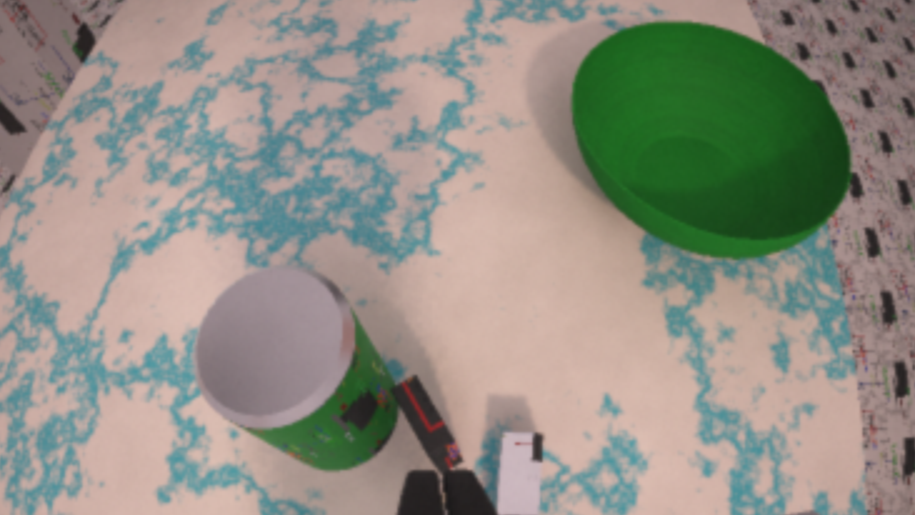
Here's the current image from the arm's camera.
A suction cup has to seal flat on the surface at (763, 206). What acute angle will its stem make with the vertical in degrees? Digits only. 35
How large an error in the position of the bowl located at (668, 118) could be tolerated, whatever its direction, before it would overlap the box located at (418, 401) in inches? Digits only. 5.6
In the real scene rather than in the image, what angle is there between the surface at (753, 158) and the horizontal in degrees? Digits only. 35
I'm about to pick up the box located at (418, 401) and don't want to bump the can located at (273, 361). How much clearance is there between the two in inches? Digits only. 0.2
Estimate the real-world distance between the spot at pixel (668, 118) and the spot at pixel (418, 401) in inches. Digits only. 10.8
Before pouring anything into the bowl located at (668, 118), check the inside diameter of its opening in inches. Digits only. 7.0
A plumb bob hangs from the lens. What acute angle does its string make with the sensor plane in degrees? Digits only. 59
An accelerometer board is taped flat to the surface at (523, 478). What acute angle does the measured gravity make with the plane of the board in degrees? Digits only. 90
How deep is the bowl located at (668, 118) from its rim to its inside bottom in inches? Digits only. 2.7
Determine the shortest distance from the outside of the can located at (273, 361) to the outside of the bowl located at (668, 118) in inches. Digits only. 5.9
